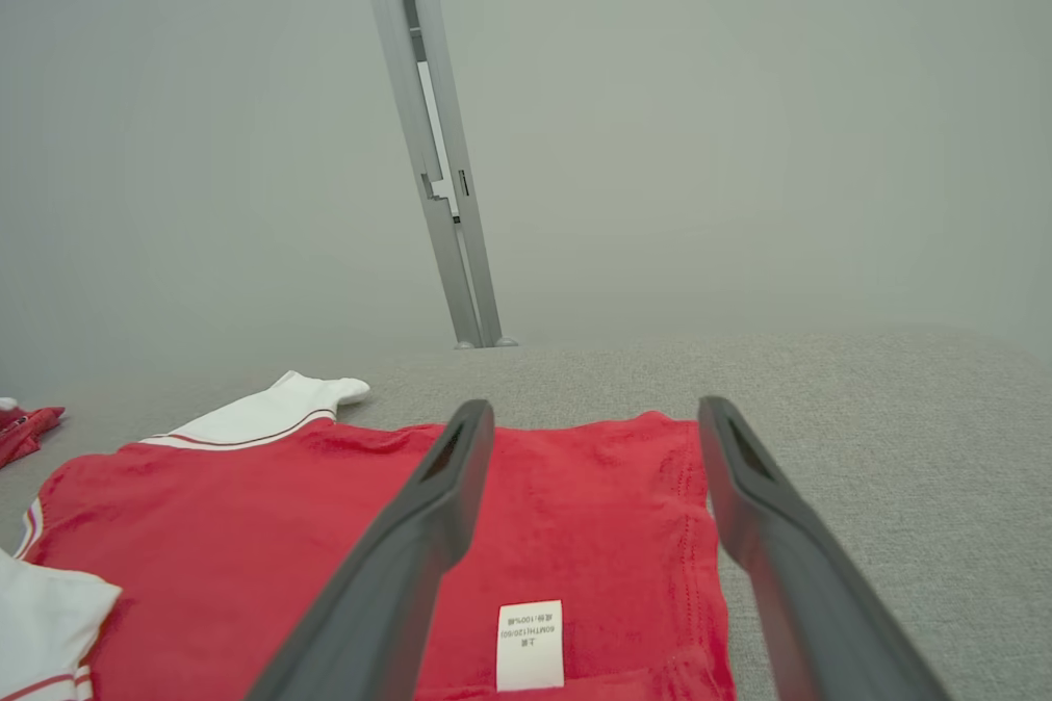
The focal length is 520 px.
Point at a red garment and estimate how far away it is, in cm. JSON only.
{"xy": [217, 531], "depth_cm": 30.1}
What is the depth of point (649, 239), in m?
0.765
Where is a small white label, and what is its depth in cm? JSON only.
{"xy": [528, 620], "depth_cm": 21.2}
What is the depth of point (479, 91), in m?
0.683
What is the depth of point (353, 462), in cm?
34.3
